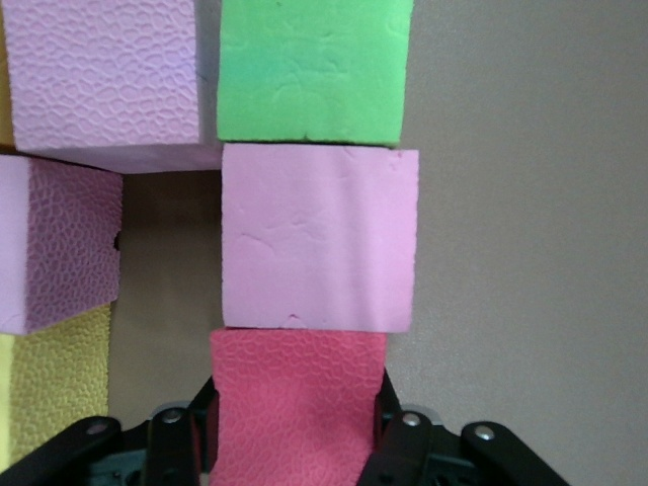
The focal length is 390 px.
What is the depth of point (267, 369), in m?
0.127
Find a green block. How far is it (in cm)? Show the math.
Position in the image: (314, 68)
Opposite edges: (220, 67), (405, 73)
Size in pixels = √((405 - 220)² + (73 - 67)²) = 185 px
Actual size ≈ 5.8 cm
Depth = focal length × actual size / size in pixels = 390 × 5.8 / 185 = 12.2 cm
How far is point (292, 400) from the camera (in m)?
0.127
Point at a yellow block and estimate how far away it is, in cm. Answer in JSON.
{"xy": [53, 369], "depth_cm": 15.1}
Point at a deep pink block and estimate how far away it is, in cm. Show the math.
Position in the image: (298, 390)
Opposite edges: (220, 407), (373, 407)
Size in pixels = 373 - 220 = 153 px
Actual size ≈ 5.0 cm
Depth = focal length × actual size / size in pixels = 390 × 5.0 / 153 = 12.7 cm
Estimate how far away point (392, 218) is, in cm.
12.4
